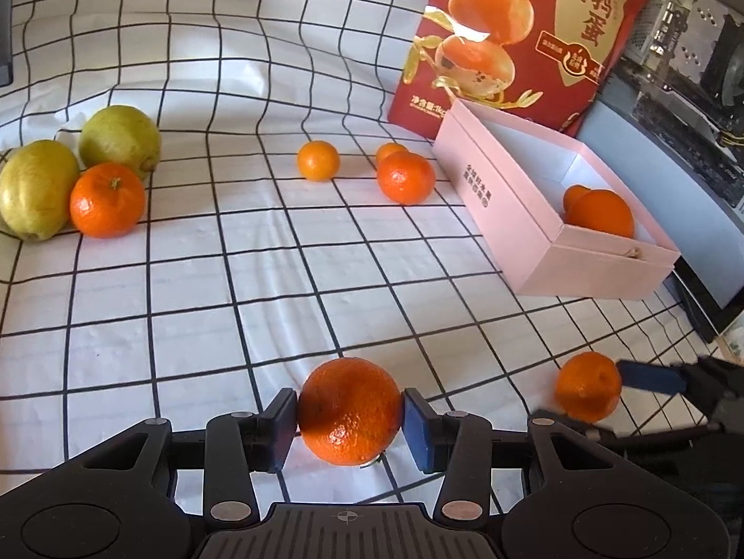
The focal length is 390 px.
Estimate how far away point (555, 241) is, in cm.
22.9
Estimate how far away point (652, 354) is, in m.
0.27
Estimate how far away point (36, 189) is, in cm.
16.9
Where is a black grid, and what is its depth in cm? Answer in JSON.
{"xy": [81, 328], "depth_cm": 17.3}
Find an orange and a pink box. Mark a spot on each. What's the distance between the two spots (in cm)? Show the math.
Orange: pixel (349, 402), depth ≈ 12.8 cm
Pink box: pixel (555, 269), depth ≈ 25.2 cm
Difference across the image ≈ 16.0 cm
Depth difference = 25.2 - 12.8 = 12.4 cm
Distance = √(difference across the image² + depth difference²) = √(16.0² + 12.4²) = 20.2 cm
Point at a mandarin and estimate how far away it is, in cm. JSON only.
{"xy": [587, 385], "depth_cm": 19.1}
